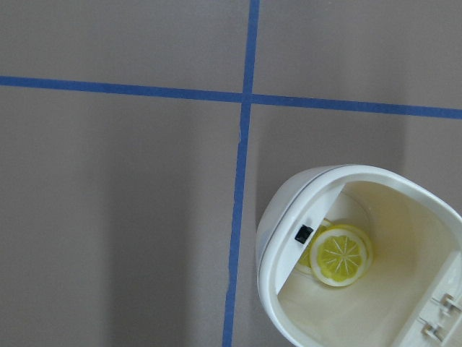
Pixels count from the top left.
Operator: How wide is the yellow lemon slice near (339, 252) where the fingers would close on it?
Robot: 5.7 centimetres
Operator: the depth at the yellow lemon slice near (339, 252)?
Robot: 33.6 centimetres
